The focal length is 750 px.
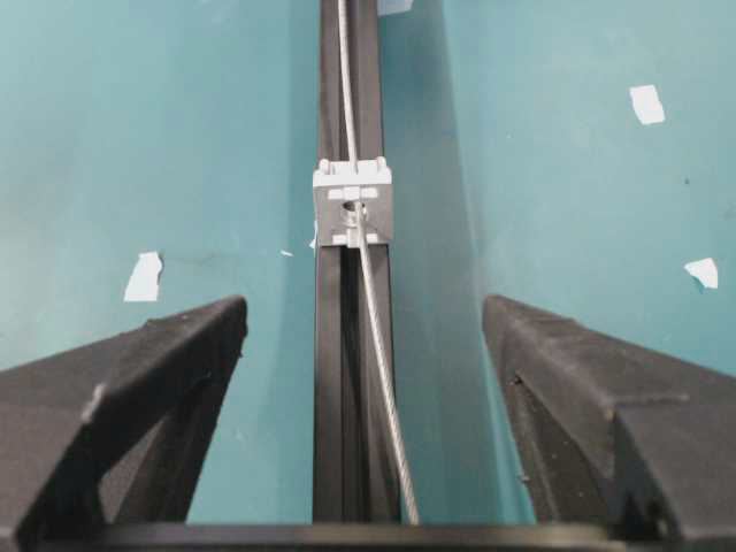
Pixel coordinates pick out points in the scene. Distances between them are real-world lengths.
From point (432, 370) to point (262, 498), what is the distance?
6.1 centimetres

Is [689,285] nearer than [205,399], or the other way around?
[205,399]

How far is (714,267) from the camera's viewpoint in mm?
238

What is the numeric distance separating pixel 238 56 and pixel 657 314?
0.596ft

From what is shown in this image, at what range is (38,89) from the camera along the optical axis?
0.287 m

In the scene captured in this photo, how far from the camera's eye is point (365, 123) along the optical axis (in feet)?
0.736

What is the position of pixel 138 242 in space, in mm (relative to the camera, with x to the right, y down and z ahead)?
(-75, -15, 250)

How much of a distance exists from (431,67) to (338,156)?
90mm

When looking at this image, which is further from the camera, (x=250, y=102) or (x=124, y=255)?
(x=250, y=102)

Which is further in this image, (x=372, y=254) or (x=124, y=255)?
(x=124, y=255)

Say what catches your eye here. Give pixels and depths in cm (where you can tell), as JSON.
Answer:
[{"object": "wire", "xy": [376, 332]}, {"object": "fitting", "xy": [353, 206], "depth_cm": 18.8}]

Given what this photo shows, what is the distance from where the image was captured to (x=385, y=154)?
0.266m

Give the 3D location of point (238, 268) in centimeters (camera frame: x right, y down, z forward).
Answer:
(-4.1, -0.6, 24.4)

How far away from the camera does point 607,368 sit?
0.096 meters

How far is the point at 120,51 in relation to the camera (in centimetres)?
29.6

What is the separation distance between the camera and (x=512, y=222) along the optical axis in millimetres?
249

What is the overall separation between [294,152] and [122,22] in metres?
0.102

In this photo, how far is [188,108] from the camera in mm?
279
